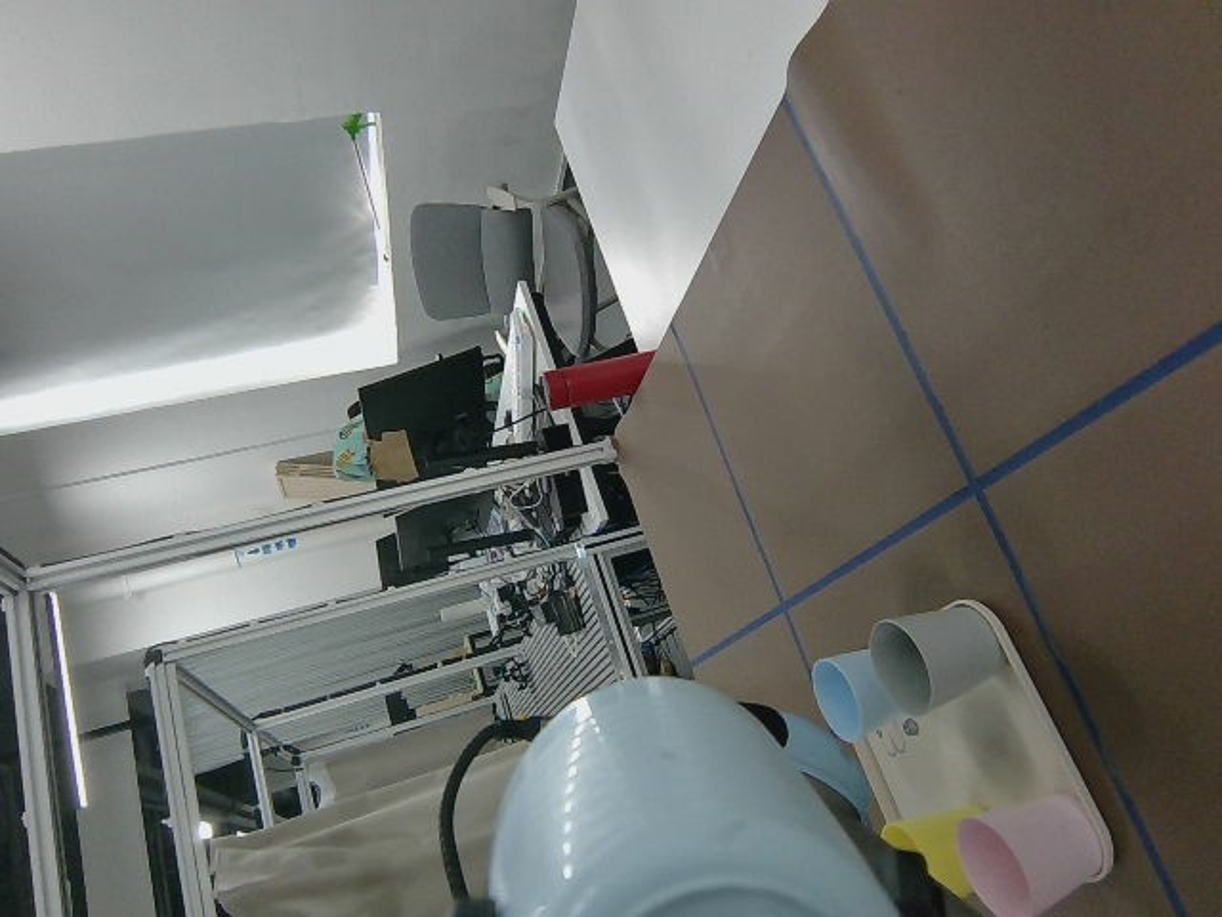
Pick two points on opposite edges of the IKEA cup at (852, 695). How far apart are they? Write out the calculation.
Physical size ≈ 6.8 cm
Endpoints: (832, 657), (870, 730)
Size in pixels = √((870 − 832)² + (730 − 657)²) = 82 px
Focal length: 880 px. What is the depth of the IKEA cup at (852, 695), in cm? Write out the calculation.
Distance = focal length × physical size / size in pixels = 880 × 6.8 / 82 = 73.0 cm
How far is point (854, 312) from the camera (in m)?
0.791
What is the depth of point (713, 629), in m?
1.289
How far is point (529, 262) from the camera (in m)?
3.172
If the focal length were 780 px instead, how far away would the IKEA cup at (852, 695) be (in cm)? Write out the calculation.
Distance = focal length × physical size / size in pixels = 780 × 6.8 / 82 = 64.7 cm
